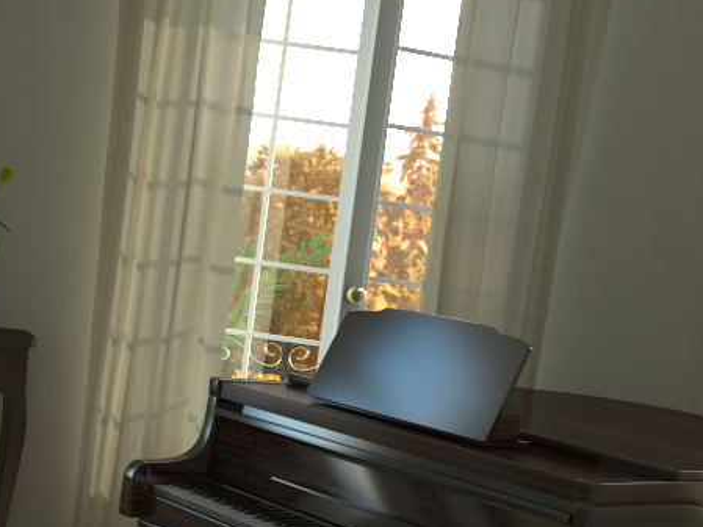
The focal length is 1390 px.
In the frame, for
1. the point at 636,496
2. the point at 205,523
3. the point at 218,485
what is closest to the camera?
the point at 636,496

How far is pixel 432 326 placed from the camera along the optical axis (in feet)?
11.8

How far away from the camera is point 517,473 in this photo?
122 inches

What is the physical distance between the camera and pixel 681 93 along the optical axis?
5.10 metres

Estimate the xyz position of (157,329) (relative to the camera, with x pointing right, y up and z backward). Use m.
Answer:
(-0.71, -0.24, -5.13)

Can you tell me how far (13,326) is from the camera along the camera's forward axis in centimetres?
537

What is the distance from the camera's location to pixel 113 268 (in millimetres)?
5200

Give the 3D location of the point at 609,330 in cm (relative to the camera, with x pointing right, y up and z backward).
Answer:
(96, -25, -512)

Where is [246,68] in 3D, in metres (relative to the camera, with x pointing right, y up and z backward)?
(-0.37, 0.70, -5.09)

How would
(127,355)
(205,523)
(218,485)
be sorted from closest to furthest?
(205,523)
(218,485)
(127,355)

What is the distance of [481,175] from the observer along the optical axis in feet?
16.3

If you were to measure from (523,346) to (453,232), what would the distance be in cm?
161

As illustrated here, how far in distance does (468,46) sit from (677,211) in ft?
3.21

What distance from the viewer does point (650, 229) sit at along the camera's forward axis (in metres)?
5.11

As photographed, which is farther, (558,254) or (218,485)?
(558,254)

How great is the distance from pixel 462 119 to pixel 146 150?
3.82ft

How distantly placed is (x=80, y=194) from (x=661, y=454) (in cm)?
276

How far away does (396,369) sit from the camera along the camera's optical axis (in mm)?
3610

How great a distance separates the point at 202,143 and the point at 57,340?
96 cm

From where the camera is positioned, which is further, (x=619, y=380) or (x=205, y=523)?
(x=619, y=380)

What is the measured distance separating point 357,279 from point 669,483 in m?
2.31

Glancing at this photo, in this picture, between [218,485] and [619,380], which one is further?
[619,380]

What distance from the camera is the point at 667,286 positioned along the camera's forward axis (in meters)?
5.10
